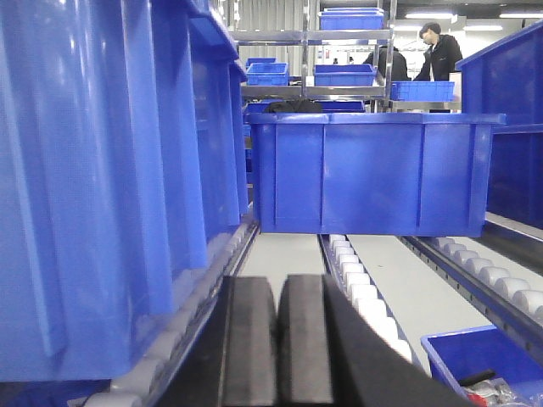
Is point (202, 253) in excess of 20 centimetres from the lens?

Yes.

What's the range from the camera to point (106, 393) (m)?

It's about 0.226 metres away.

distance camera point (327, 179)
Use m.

Close to 0.598 metres.

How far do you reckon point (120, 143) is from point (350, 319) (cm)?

Somewhere around 15.3 centimetres.

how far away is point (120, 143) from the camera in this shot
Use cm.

20.3 centimetres.

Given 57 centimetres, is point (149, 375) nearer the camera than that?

Yes.

